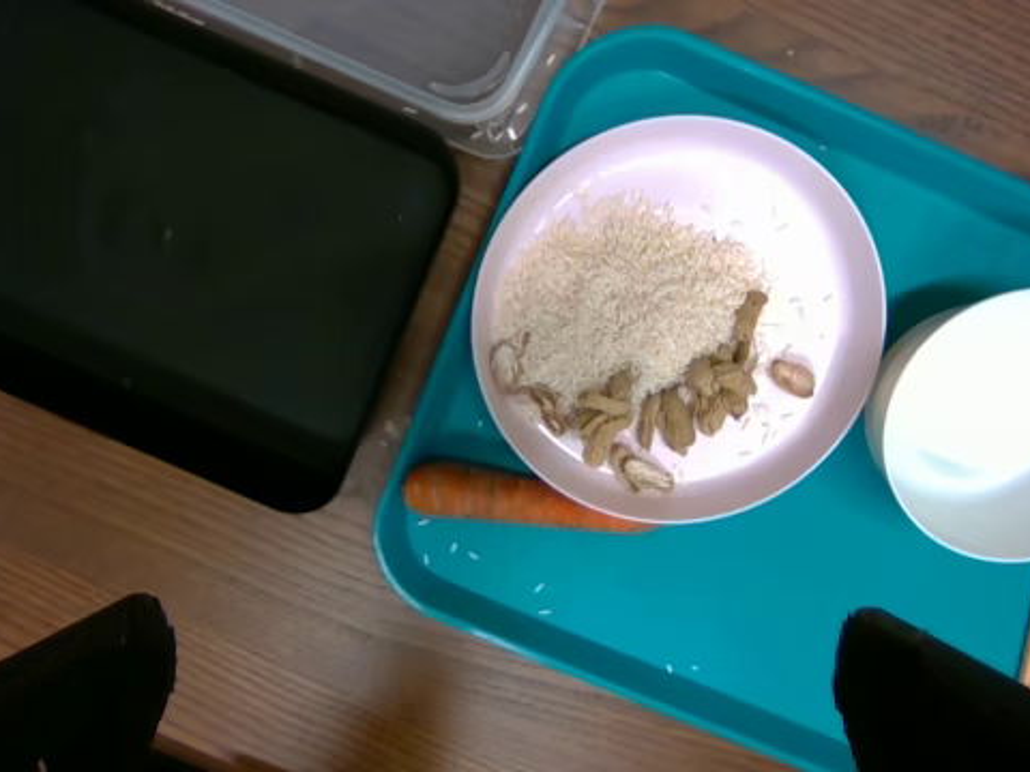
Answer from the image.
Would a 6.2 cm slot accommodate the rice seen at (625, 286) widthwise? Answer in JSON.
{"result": false}
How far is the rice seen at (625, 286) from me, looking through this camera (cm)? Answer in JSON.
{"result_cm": 32.6}
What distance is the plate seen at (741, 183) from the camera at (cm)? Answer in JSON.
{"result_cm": 31.3}
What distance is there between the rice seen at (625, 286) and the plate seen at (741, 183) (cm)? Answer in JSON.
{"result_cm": 6.8}
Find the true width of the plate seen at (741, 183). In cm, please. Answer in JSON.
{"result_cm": 18.8}
